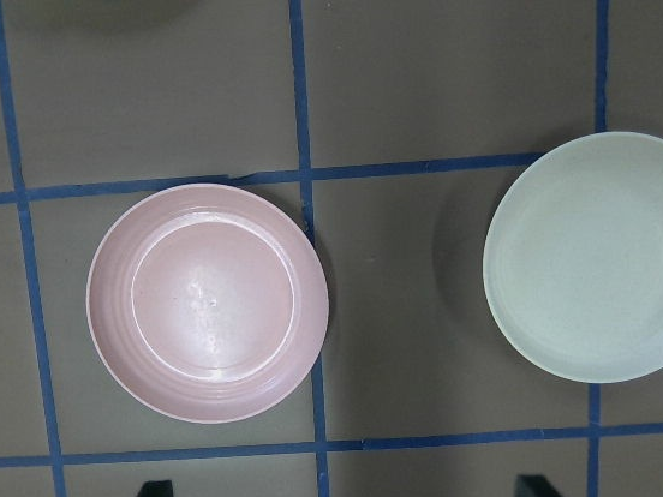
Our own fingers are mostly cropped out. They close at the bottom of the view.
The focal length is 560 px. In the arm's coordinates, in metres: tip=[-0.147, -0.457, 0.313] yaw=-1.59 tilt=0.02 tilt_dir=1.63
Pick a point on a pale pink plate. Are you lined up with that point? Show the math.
Pale pink plate: at (207, 300)
Where the gripper would land: (322, 315)
Error right in the picture ≈ -0.099 m
Error up in the picture ≈ 0.012 m
Picture right, in the arm's axes = (cos(yaw), sin(yaw)) = (cos(-1.59), sin(-1.59)) = (-0.019, -1.000)
Picture up, in the arm's axes = (-sin(yaw), cos(yaw)) = (1.000, -0.019)
Move = error right × picture right + error up × picture up = -0.099 × (-0.019, -1.000) + 0.012 × (1.000, -0.019) = (0.014, 0.099) m
New position = tip + move = (-0.147, -0.457) + (0.014, 0.099) = (-0.133, -0.358) m
Distance to move = √(0.014² + 0.099²) = 0.100 m
Lined up (within 0.02 m)? 0.100 ≥ 0.02, so no
